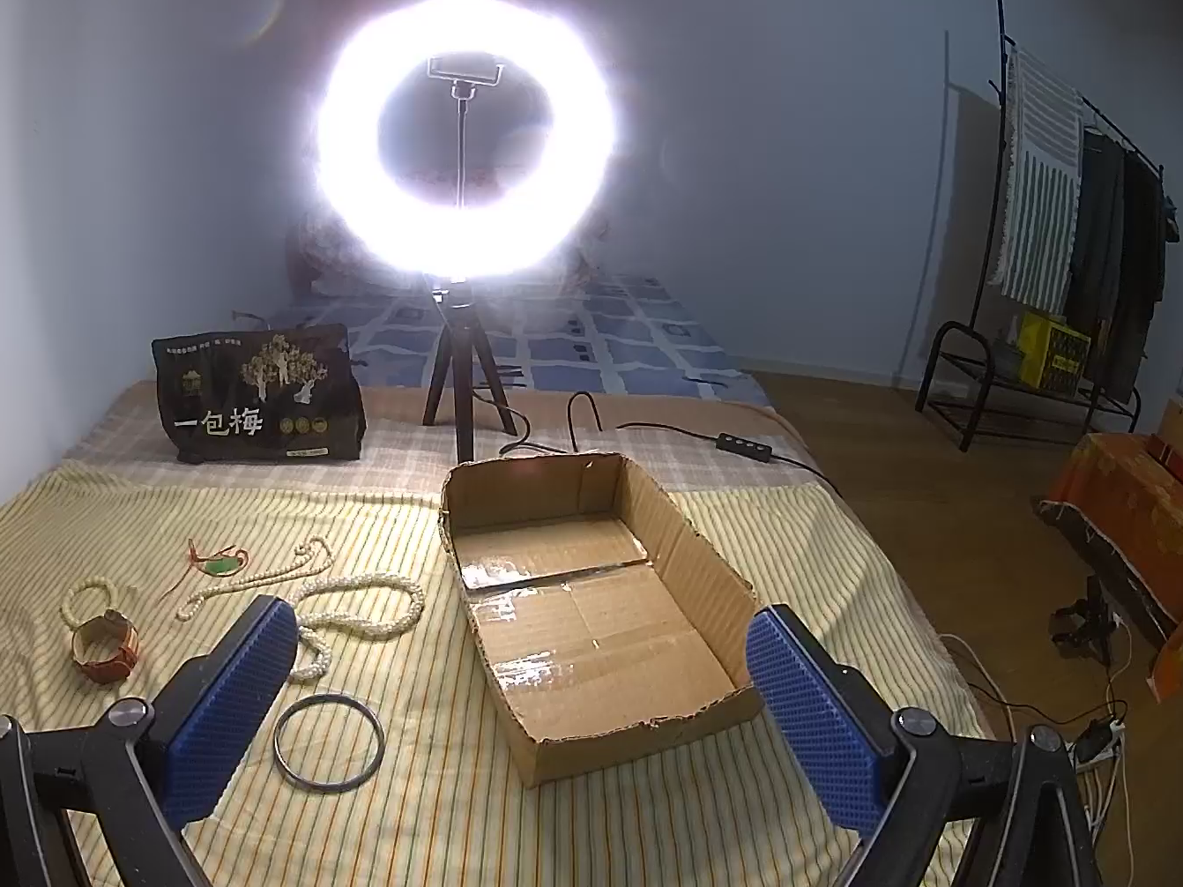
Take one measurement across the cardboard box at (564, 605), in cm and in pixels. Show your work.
True span ≈ 18.4 cm
Opposite edges: (474, 634), (721, 557)
Span in pixels = √((721 - 474)² + (634 - 557)²) = 259 px
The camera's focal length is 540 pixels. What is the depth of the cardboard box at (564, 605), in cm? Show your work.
Distance from the camera = focal length × true span / span in pixels = 540 × 18.4 / 259 = 38.4 cm
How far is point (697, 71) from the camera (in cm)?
140.3
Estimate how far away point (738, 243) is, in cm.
169.3
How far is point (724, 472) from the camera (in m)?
0.58
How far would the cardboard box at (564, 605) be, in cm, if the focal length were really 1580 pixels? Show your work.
Distance from the camera = focal length × true span / span in pixels = 1580 × 18.4 / 259 = 112.2 cm
